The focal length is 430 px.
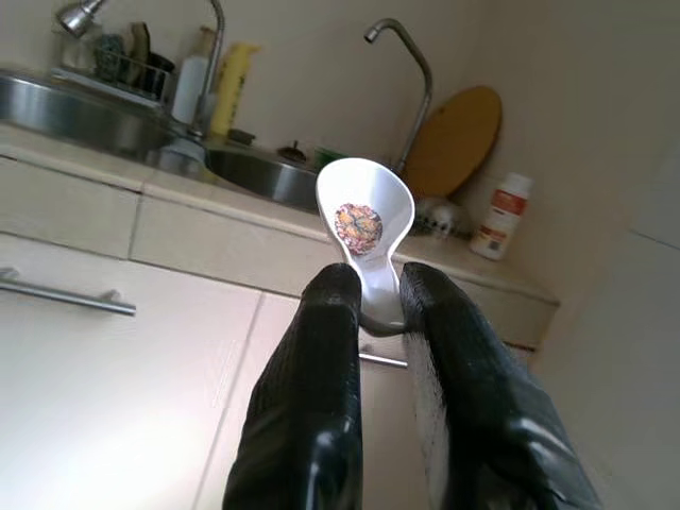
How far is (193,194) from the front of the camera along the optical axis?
441 mm

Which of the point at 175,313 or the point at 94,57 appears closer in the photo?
the point at 175,313

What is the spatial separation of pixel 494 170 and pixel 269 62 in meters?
0.517

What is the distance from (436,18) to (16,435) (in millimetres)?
1034

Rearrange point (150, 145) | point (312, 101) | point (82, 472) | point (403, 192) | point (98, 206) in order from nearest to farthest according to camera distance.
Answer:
1. point (403, 192)
2. point (98, 206)
3. point (82, 472)
4. point (150, 145)
5. point (312, 101)

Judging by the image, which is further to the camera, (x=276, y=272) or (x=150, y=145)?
(x=150, y=145)

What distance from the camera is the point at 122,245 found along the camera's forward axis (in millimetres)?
430

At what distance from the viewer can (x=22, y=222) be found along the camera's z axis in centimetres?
40.1

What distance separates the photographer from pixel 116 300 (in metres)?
0.451

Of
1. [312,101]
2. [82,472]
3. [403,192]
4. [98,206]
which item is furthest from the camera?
[312,101]

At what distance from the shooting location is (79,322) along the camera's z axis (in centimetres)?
45.2

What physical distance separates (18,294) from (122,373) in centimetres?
13.5

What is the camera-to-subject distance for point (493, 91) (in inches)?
33.54

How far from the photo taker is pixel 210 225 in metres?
0.443

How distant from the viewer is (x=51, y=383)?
1.545ft

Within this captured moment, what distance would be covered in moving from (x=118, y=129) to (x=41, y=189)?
474 millimetres

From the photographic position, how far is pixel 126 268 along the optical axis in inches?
17.36

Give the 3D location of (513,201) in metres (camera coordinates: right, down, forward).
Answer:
(0.260, -0.069, 0.644)

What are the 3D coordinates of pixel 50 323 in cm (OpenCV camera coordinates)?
(-30.4, 8.0, 44.6)

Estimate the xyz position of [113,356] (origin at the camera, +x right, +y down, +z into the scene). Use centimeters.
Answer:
(-25.3, 12.2, 47.5)

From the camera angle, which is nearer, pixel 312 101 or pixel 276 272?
pixel 276 272

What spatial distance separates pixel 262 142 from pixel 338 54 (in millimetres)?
252

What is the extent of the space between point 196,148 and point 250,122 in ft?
0.847
